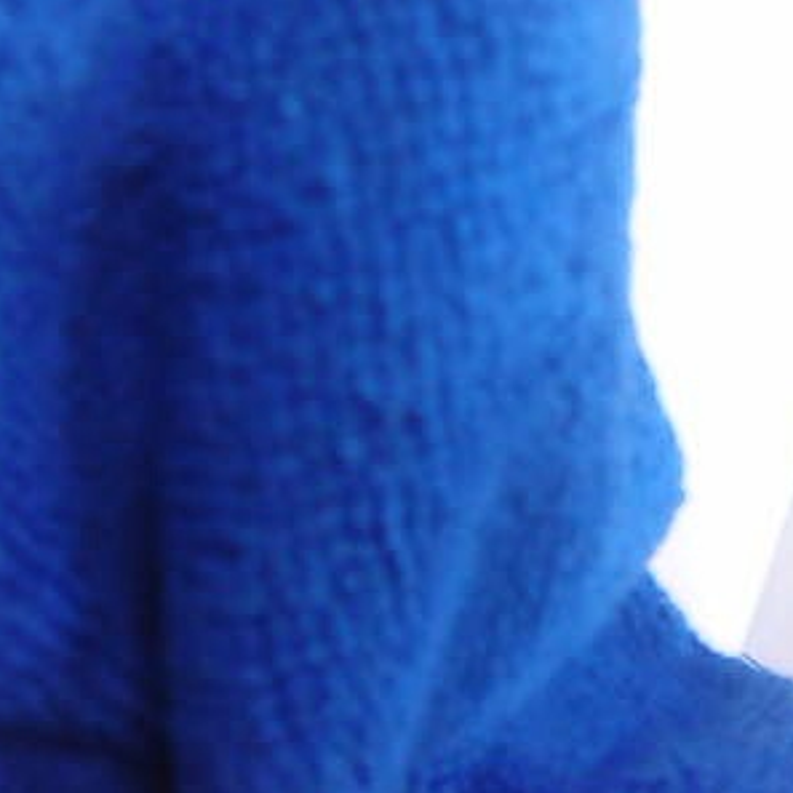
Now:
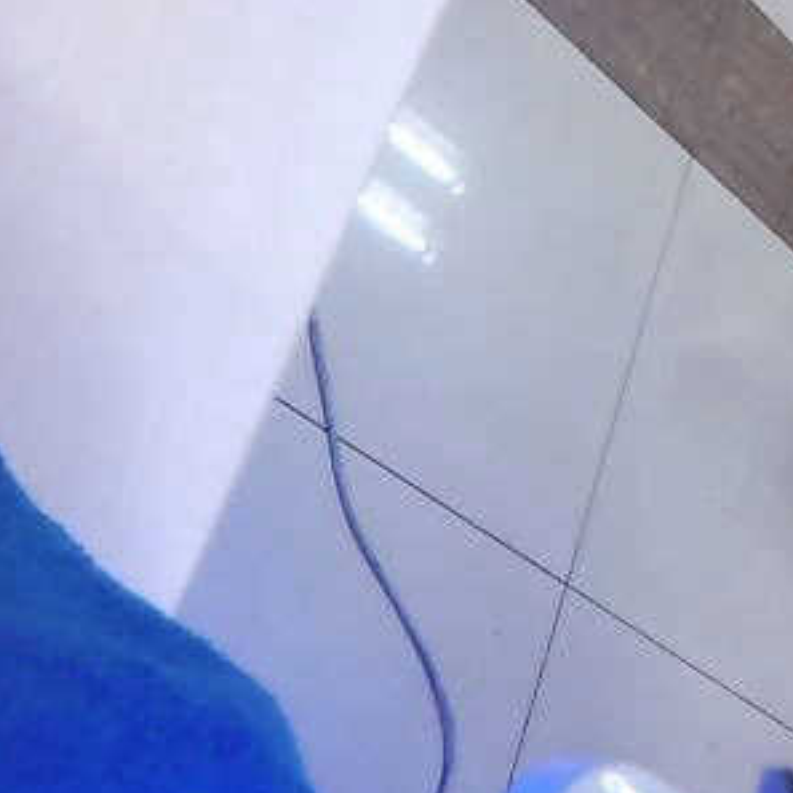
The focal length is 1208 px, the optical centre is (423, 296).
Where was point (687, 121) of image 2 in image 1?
out of view
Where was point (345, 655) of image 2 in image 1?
hidden
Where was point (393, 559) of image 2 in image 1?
hidden
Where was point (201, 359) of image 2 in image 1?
[702, 445]
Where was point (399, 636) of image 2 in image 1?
hidden
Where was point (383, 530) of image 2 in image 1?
hidden
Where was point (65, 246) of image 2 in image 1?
hidden
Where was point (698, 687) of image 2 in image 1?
out of view
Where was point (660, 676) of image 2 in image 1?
out of view
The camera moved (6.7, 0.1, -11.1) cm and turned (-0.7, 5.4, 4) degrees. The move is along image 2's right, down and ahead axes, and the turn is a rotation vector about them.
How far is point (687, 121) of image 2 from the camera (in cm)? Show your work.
In image 1: out of view, so can't triangulate
Depth ≈ 167.4 cm
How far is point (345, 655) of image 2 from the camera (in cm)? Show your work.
In image 1: hidden, so can't triangulate
Depth ≈ 118.2 cm
